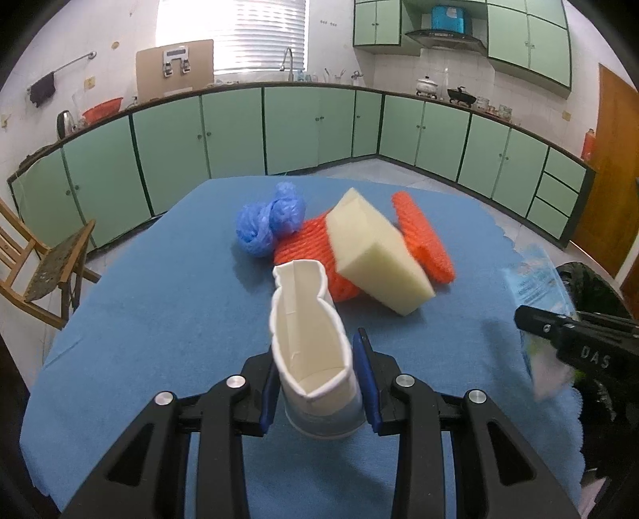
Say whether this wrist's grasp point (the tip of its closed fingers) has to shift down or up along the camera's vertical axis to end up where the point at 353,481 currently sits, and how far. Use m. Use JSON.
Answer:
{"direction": "down", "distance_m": 0.086}

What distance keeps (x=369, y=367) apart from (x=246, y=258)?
0.20 m

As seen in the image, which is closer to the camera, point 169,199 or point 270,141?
point 169,199

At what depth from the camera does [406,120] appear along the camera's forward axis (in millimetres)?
1875

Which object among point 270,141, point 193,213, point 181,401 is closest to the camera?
point 181,401

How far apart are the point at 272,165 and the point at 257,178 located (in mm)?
1346

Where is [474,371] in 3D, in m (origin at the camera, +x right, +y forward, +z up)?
(0.126, 0.158, -0.081)

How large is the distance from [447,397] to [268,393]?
61 millimetres

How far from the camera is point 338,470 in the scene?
108 mm

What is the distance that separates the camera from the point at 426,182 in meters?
1.90

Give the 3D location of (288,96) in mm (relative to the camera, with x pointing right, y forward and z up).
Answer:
(-212, 1364, 1208)

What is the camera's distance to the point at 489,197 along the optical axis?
1631 mm

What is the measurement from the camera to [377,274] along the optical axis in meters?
0.16

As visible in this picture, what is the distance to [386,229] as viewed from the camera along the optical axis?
7.41 inches

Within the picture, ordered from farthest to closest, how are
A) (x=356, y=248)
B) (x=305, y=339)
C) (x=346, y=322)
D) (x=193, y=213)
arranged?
(x=193, y=213) > (x=346, y=322) > (x=356, y=248) > (x=305, y=339)

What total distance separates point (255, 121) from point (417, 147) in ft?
4.83

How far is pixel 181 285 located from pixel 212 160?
1411 millimetres

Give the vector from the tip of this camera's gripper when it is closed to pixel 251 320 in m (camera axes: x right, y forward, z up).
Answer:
(-0.056, 0.066, -0.006)

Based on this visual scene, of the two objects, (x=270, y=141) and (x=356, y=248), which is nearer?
(x=356, y=248)

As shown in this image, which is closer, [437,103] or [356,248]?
[356,248]

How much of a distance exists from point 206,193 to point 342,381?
0.43 meters

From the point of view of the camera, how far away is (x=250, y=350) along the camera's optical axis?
0.17 meters

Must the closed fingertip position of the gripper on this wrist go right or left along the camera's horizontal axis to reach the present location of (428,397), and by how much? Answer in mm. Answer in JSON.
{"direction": "right", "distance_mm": 34}

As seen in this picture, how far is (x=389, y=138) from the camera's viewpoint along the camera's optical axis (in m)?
2.12

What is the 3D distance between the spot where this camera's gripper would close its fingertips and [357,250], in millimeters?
62

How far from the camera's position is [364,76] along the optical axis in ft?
6.99

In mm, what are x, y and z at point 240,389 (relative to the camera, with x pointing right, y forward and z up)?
(-25, 70, -38)
